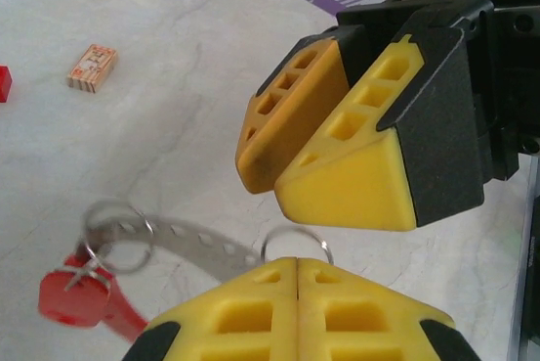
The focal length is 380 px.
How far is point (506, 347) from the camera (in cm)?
34.5
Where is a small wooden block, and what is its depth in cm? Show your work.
Location: (99, 60)
Edge pixels: (80, 59), (106, 78)
Size in pixels = √((106 - 80)² + (78 - 59)²) = 32 px
Real size ≈ 3.3 cm
Distance = focal length × real size / size in pixels = 380 × 3.3 / 32 = 39.2 cm
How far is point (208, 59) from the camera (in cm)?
49.0
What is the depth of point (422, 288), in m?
0.361
